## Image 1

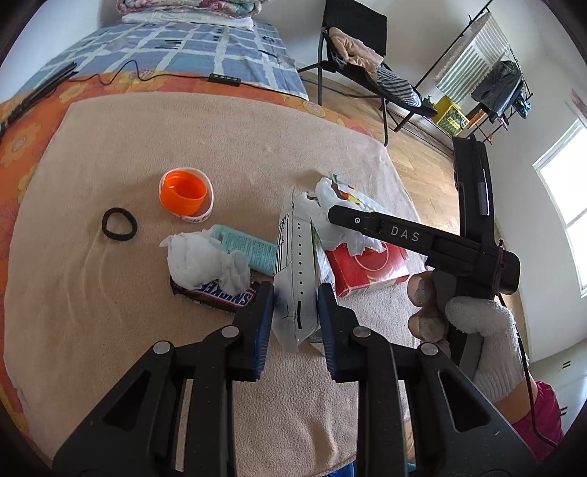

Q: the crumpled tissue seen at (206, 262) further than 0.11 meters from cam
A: Yes
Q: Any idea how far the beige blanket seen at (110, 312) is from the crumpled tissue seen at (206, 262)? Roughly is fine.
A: 0.10 meters
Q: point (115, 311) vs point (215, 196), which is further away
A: Point (215, 196)
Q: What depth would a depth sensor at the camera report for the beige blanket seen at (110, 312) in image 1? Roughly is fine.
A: 0.14 meters
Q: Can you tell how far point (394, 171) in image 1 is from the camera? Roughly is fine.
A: 0.47 meters
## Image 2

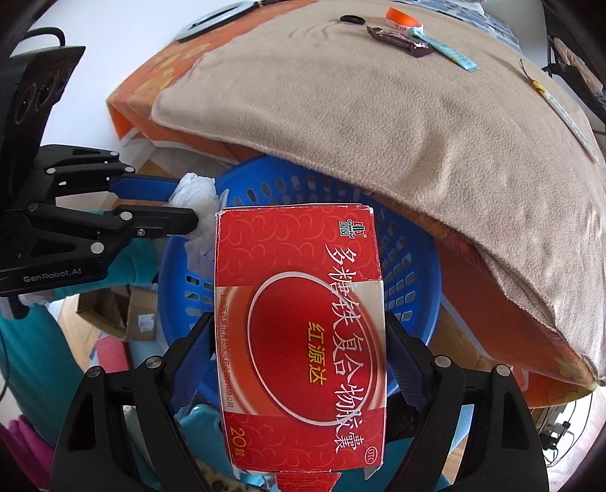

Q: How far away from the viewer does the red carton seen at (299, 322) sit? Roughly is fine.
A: 0.09 meters
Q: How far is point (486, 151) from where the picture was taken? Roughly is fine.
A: 0.12 meters
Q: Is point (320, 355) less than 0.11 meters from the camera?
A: Yes
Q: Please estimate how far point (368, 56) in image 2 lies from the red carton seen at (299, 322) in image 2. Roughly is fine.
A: 0.25 meters
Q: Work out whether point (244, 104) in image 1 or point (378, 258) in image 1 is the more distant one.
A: Point (244, 104) in image 1
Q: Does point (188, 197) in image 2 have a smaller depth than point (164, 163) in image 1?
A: Yes
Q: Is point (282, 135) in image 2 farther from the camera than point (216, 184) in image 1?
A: No
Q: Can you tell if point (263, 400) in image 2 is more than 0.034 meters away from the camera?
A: Yes
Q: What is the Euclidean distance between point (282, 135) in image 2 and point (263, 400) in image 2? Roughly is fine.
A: 0.16 meters
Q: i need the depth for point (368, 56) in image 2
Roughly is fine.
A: 0.17 meters
